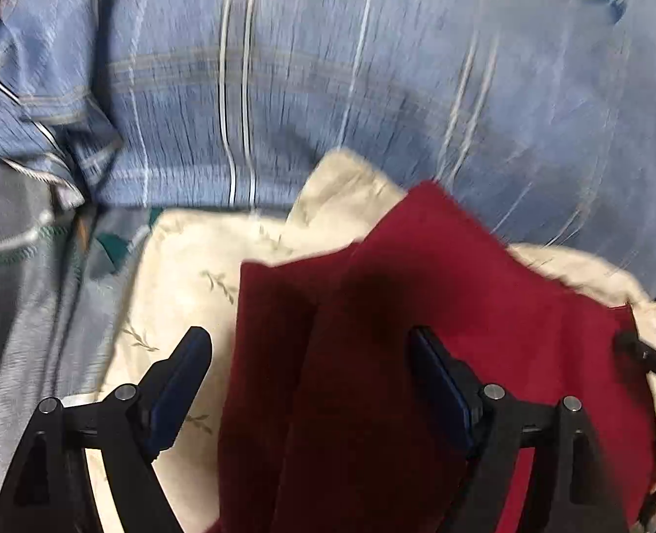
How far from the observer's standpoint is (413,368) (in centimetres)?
10.7

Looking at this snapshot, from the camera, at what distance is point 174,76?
14.4cm

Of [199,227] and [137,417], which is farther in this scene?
[199,227]

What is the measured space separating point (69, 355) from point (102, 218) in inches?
4.39

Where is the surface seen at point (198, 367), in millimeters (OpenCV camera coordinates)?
(-46, 37, 98)

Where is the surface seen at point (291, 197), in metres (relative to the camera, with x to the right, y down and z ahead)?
(-0.026, -0.048, 0.208)

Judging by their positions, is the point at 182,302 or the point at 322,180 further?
the point at 322,180

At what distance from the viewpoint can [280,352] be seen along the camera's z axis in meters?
0.120

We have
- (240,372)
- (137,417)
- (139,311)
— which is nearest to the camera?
(137,417)

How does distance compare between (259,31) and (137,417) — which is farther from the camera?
(259,31)

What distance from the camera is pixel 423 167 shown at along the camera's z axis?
0.185 m

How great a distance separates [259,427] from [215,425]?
0.092 ft

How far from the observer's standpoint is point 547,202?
0.653ft

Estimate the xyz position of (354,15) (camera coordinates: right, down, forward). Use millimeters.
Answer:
(18, -145, 131)

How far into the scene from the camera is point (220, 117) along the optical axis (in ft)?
0.540

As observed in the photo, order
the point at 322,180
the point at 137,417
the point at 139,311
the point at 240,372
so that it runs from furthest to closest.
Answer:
the point at 322,180 → the point at 139,311 → the point at 240,372 → the point at 137,417

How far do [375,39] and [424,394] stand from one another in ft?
0.596

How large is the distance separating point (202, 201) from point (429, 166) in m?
0.161

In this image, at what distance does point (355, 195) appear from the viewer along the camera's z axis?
177 mm

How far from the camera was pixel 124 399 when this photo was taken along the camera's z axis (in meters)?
0.064

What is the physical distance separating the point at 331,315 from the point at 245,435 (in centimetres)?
6.1

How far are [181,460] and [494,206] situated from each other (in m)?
0.254

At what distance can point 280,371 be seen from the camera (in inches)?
4.59
